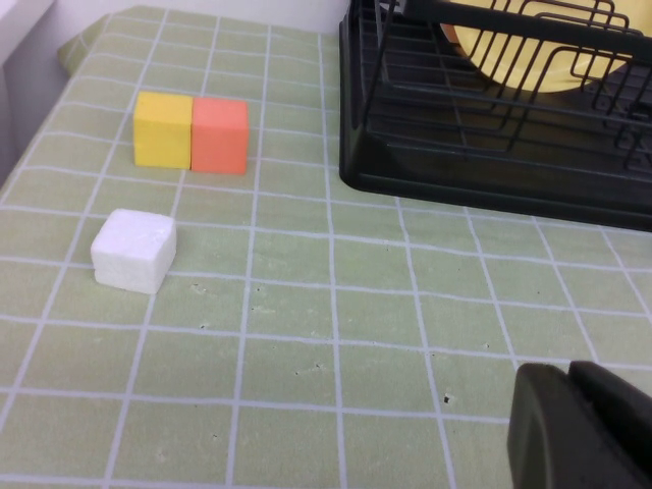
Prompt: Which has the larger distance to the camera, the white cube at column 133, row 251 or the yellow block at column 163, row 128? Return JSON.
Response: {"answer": "yellow block"}

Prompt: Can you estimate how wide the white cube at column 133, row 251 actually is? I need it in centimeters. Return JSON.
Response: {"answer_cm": 4}

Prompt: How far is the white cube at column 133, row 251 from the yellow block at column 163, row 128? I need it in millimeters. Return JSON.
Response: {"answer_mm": 114}

